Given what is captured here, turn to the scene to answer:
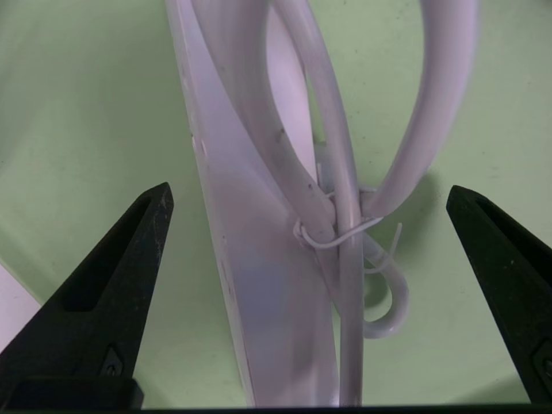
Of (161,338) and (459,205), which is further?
(161,338)

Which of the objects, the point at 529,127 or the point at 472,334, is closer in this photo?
the point at 529,127

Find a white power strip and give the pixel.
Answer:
[266, 299]

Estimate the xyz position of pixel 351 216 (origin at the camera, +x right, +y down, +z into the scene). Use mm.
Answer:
(19, 2, 92)

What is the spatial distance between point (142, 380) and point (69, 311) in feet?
0.499

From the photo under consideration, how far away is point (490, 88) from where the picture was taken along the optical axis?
0.409 feet

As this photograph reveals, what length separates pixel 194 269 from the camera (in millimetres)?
173

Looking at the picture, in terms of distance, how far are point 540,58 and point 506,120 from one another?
0.021 meters

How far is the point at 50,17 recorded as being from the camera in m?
0.152

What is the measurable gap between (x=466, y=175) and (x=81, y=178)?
164mm

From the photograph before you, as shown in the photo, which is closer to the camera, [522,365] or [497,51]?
[522,365]

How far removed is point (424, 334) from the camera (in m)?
0.157

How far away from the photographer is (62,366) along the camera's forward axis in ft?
0.207

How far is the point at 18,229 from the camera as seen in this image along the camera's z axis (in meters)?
0.190

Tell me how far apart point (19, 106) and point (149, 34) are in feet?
0.241

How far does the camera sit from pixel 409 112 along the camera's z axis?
0.436 ft

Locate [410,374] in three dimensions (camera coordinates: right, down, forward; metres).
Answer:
(0.061, 0.075, 0.164)

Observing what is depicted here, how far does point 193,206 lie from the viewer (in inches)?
6.44
